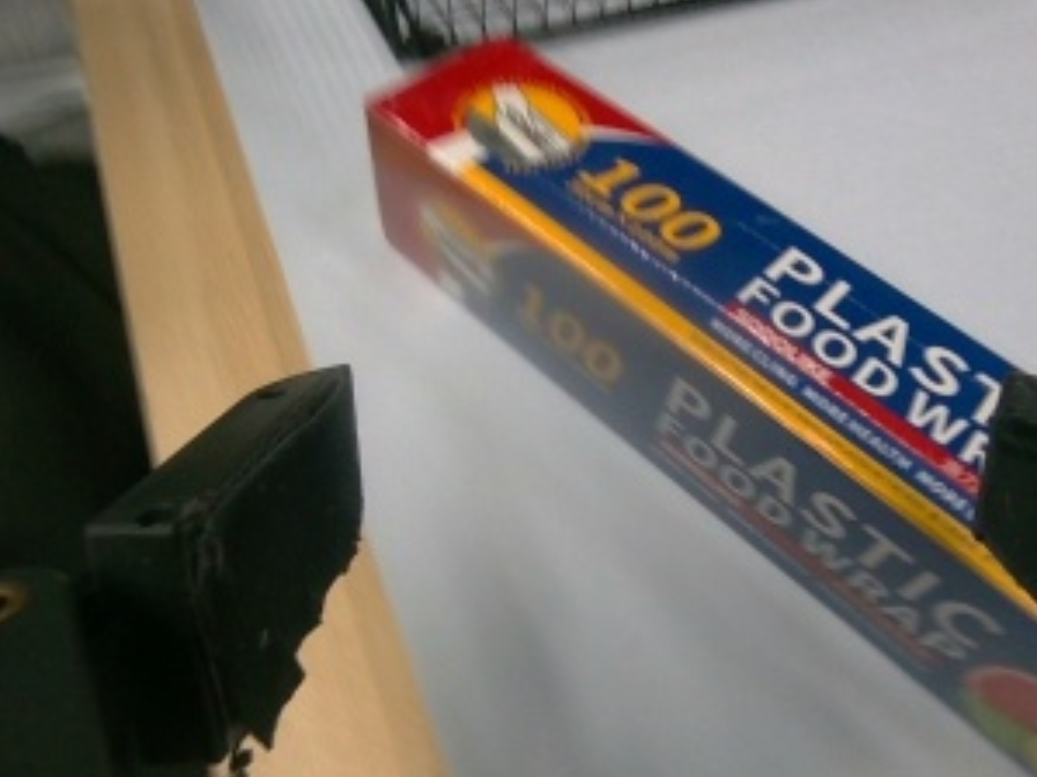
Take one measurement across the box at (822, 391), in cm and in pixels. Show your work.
Real size ≈ 7.0 cm
Edge pixels: (721, 515), (902, 296)
Size in pixels = √((902 - 721)² + (515 - 296)²) = 284 px
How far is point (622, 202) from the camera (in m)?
0.19
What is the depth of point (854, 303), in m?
0.18
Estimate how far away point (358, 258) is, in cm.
23.7
